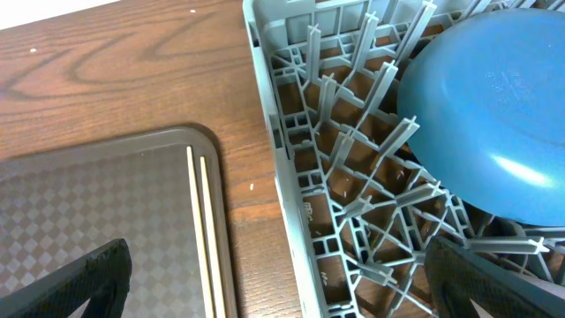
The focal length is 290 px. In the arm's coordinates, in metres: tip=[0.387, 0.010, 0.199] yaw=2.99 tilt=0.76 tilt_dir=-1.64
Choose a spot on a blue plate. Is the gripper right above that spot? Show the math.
Blue plate: pixel (495, 116)
Going straight down, the gripper lands at: (292, 258)
Error right in the image: about 0.152 m
Error up in the image: about 0.100 m
Image right, in the arm's axes = (cos(yaw), sin(yaw)) = (cos(2.99), sin(2.99)) = (-0.989, 0.151)
Image up, in the arm's axes = (-sin(yaw), cos(yaw)) = (-0.151, -0.989)
Move = error right * image right + error up * image up = 0.152 * (-0.989, 0.151) + 0.100 * (-0.151, -0.989) = (-0.165, -0.076) m
Goal = tip + move = (0.387, 0.010) + (-0.165, -0.076) = (0.222, -0.066) m
Distance to move = sqrt((-0.165)^2 + (-0.076)^2) = 0.182 m
Lined up (within 0.02 m)? 0.182 >= 0.02, so no
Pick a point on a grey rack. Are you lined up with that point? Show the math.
Grey rack: pixel (353, 176)
Going straight down, the gripper lands at: (292, 258)
Error right in the image: about 0.061 m
Error up in the image: about 0.082 m
Image right, in the arm's axes = (cos(yaw), sin(yaw)) = (cos(2.99), sin(2.99)) = (-0.989, 0.151)
Image up, in the arm's axes = (-sin(yaw), cos(yaw)) = (-0.151, -0.989)
Move = error right * image right + error up * image up = 0.061 * (-0.989, 0.151) + 0.082 * (-0.151, -0.989) = (-0.073, -0.072) m
Goal = tip + move = (0.387, 0.010) + (-0.073, -0.072) = (0.314, -0.062) m
Distance to move = sqrt((-0.073)^2 + (-0.072)^2) = 0.103 m
Lined up (within 0.02 m)? 0.103 >= 0.02, so no
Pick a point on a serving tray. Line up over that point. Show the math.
Serving tray: pixel (88, 203)
Going straight down, the gripper lands at: (292, 258)
Error right in the image: about -0.232 m
Error up in the image: about 0.056 m
Image right, in the arm's axes = (cos(yaw), sin(yaw)) = (cos(2.99), sin(2.99)) = (-0.989, 0.151)
Image up, in the arm's axes = (-sin(yaw), cos(yaw)) = (-0.151, -0.989)
Move = error right * image right + error up * image up = -0.232 * (-0.989, 0.151) + 0.056 * (-0.151, -0.989) = (0.221, -0.090) m
Goal = tip + move = (0.387, 0.010) + (0.221, -0.090) = (0.608, -0.080) m
Distance to move = sqrt(0.221^2 + (-0.090)^2) = 0.239 m
Lined up to begin with (within 0.02 m)? 0.239 >= 0.02, so no
